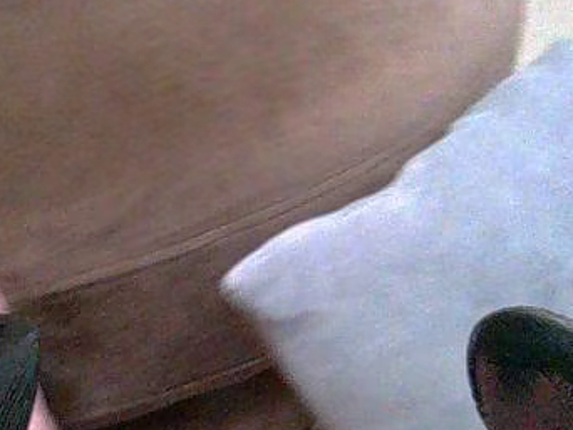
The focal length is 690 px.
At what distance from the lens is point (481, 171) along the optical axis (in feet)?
1.267

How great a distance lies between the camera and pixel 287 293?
332 millimetres

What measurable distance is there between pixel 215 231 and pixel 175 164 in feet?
0.138

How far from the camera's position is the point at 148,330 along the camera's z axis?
1.252 feet

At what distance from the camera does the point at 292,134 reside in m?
0.392

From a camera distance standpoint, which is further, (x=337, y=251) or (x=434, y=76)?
(x=434, y=76)

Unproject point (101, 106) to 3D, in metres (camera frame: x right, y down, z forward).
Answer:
(-0.104, -0.061, 0.385)

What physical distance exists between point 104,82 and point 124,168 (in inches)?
2.51

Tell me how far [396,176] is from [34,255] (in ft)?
0.658

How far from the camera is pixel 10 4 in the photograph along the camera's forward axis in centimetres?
46.7

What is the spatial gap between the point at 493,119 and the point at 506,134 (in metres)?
0.016

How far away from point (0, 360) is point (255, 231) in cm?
29.8

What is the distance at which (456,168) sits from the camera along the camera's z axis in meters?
0.387

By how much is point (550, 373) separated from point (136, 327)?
1.047ft

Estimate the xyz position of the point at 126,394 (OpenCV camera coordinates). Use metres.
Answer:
(-0.099, 0.111, 0.412)

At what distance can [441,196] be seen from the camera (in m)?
0.370

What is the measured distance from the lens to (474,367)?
0.104 meters

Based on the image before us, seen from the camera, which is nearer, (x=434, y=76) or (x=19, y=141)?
(x=19, y=141)

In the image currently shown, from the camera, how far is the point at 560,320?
9.1 cm

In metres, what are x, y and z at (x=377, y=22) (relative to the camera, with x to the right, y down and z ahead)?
(0.057, -0.122, 0.462)
